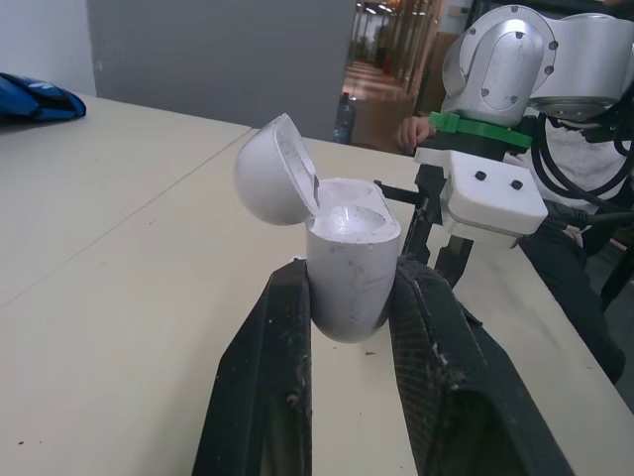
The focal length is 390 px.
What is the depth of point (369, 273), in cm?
7.9
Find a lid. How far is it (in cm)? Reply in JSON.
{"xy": [275, 174], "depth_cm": 7.8}
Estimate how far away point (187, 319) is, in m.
0.24
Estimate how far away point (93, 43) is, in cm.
81.1
